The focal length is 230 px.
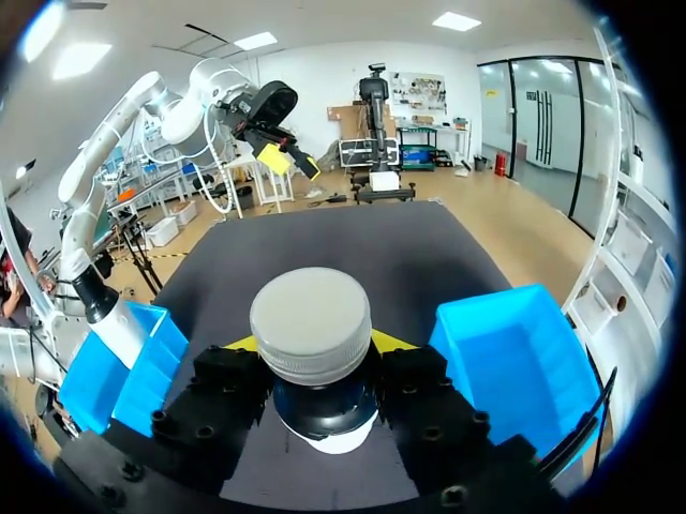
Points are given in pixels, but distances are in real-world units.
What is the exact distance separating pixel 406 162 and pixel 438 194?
1.209 metres

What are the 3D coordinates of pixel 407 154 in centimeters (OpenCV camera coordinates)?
(128.8, -160.4, 339.4)

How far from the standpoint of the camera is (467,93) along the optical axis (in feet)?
9.952

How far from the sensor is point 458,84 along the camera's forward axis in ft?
9.717

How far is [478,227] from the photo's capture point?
1.814 m

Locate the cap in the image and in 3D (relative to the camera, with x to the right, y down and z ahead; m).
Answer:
[313, 320], at (-0.005, 0.022, 0.070)

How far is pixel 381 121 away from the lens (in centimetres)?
203.1

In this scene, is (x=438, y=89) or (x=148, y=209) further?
(x=148, y=209)

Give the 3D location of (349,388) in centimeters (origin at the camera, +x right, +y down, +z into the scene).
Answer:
(0.8, 5.6, 8.0)

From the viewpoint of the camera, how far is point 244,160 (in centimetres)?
197.6

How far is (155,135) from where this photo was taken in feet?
10.482

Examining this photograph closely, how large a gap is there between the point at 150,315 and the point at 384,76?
446.8 centimetres

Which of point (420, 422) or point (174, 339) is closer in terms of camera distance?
point (420, 422)

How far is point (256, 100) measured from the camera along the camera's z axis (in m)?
0.280

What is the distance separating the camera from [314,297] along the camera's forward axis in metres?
0.077

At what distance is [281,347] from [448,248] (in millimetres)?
425

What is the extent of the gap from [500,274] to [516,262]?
1.546 m

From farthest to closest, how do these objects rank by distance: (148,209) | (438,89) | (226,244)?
(148,209), (438,89), (226,244)
